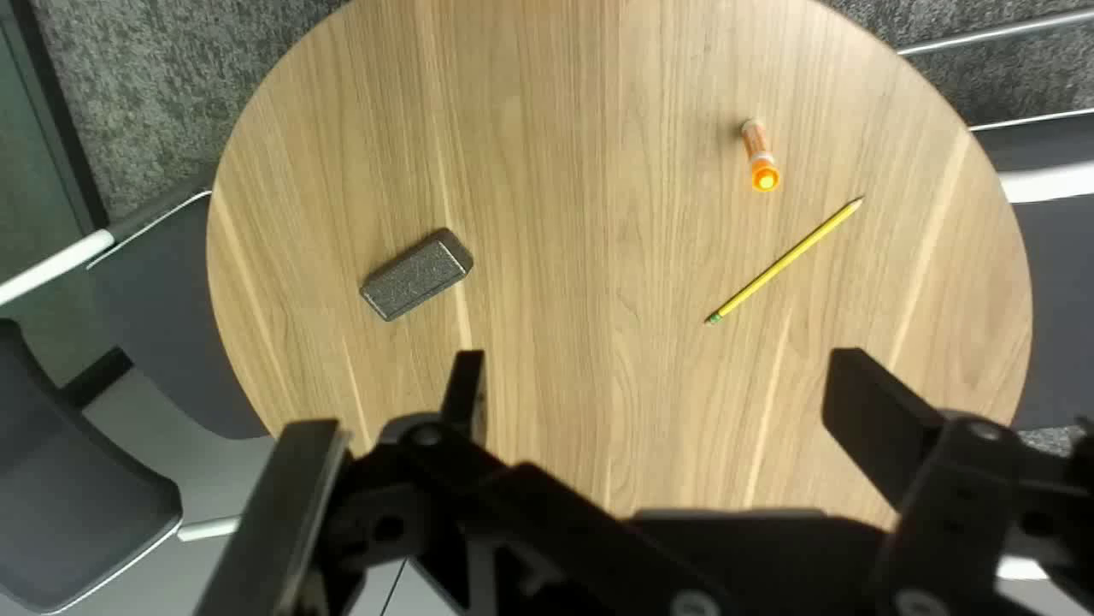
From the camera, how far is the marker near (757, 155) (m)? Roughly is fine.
0.50 meters.
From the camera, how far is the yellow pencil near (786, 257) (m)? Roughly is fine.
0.59 meters.
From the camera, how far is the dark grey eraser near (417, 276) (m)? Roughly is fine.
0.66 meters.
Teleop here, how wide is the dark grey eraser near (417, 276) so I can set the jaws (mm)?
Best guess: 58 millimeters.
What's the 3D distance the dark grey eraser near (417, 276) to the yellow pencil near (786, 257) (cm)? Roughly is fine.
~37 centimeters
